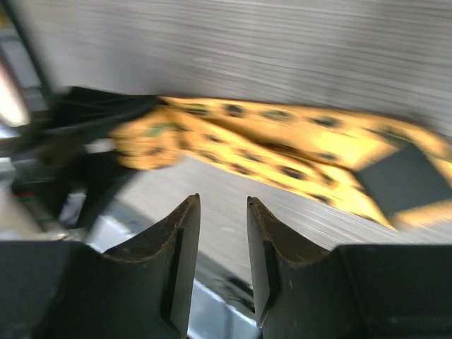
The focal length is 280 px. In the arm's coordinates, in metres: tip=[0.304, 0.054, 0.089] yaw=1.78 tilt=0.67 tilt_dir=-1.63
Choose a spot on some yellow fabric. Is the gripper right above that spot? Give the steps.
Yellow fabric: pixel (300, 150)
Where the gripper would land: (287, 140)
Error right in the picture: about 0.011 m
Error up in the picture: about -0.003 m
Picture right, in the arm's axes = (cos(yaw), sin(yaw)) = (cos(1.78), sin(1.78)) = (-0.208, 0.978)
Picture up, in the arm's axes = (-sin(yaw), cos(yaw)) = (-0.978, -0.208)
Move = error right * picture right + error up * picture up = 0.011 * (-0.208, 0.978) + (-0.003) * (-0.978, -0.208) = (0.001, 0.011) m
Goal = tip + move = (0.304, 0.054) + (0.001, 0.011) = (0.305, 0.065) m
Distance to move = sqrt(0.001^2 + 0.011^2) = 0.011 m
Lined up (within 0.02 m)? 0.011 < 0.02, so yes
